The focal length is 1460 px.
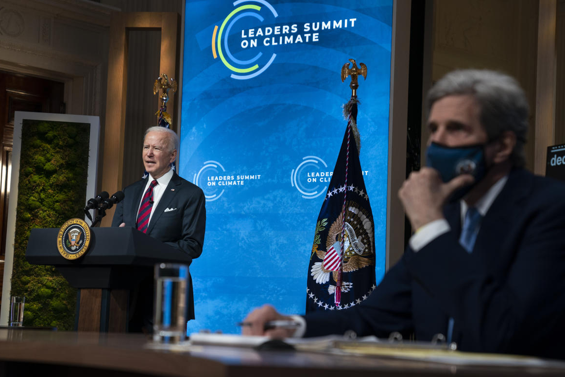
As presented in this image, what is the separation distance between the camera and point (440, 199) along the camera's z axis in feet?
8.90

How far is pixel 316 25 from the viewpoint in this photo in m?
11.1

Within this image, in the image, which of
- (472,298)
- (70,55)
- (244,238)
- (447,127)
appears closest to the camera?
(472,298)

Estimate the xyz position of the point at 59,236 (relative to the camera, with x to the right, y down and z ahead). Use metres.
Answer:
(-1.05, 0.23, 6.84)

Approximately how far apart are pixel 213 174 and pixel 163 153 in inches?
131

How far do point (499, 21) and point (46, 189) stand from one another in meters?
7.19

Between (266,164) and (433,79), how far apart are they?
5797 millimetres

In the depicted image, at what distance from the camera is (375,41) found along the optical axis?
10569mm

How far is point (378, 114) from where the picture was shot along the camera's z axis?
34.1 ft

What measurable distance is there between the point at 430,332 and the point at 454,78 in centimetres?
54

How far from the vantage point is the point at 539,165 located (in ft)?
29.1

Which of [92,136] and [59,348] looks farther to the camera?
[92,136]

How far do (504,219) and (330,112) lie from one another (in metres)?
8.12

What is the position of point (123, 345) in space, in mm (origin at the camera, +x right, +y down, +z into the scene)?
(-263, 259, 2405)

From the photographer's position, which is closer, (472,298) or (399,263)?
(472,298)

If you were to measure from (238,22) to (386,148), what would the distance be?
229 cm

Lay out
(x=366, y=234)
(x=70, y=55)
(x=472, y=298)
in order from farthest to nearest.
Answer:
(x=70, y=55), (x=366, y=234), (x=472, y=298)

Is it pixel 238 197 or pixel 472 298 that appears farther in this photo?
pixel 238 197

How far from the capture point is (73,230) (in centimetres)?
673

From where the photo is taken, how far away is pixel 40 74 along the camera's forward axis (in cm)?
1463

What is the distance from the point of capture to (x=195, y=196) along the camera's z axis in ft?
27.0

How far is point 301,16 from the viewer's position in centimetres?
1129

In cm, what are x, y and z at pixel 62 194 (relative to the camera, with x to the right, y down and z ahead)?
(-194, 5, 1293)
